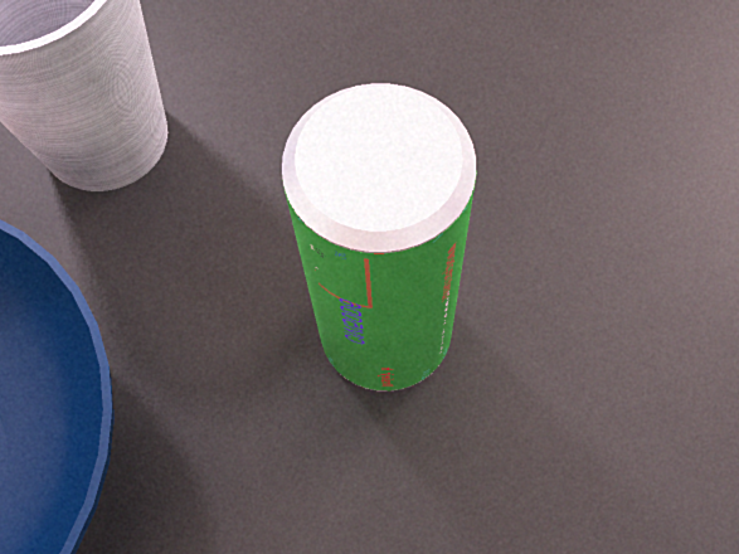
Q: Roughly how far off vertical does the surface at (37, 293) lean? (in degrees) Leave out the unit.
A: 36
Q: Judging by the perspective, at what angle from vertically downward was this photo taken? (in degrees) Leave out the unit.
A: 24
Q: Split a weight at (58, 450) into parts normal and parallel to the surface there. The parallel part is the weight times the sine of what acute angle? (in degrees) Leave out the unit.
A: 31
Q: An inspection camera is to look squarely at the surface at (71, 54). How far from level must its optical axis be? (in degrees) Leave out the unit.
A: 6
